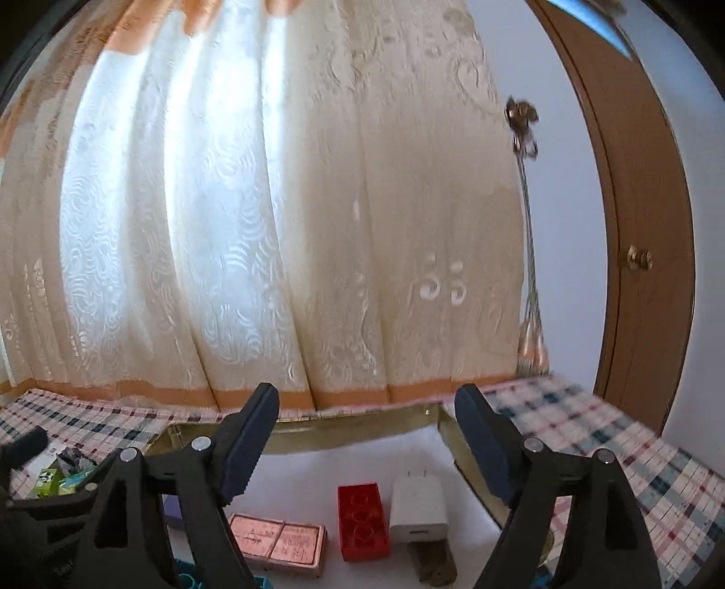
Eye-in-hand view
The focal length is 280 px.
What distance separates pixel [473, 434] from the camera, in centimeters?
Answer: 8.7
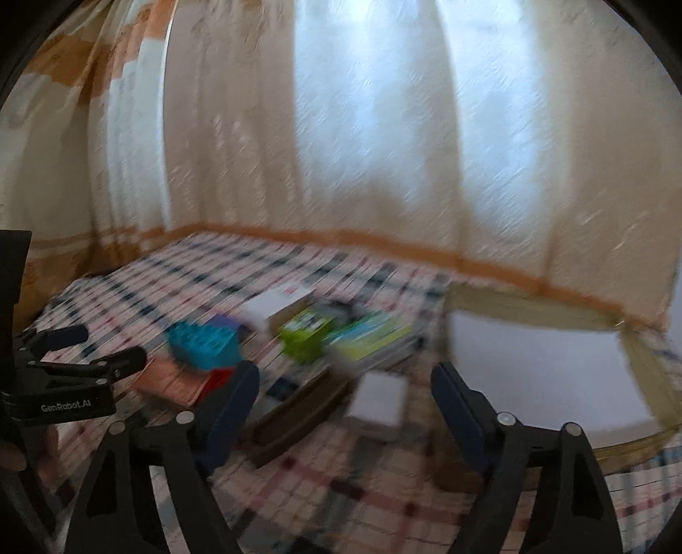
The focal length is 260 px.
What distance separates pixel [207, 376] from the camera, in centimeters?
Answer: 18.3
